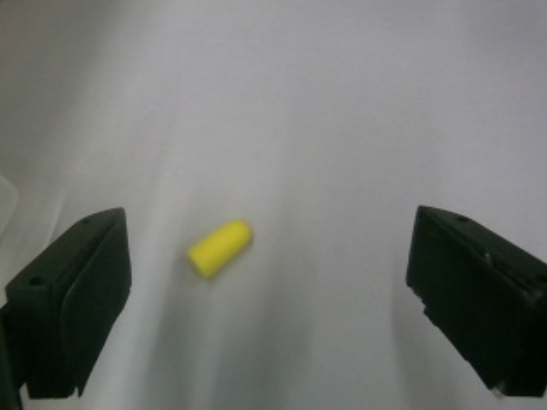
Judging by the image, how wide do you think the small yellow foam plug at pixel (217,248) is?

1.2 centimetres.

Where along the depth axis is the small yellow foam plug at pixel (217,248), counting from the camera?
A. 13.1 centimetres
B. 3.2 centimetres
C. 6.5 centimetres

A.

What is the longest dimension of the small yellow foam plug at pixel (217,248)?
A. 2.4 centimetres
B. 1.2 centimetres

A.

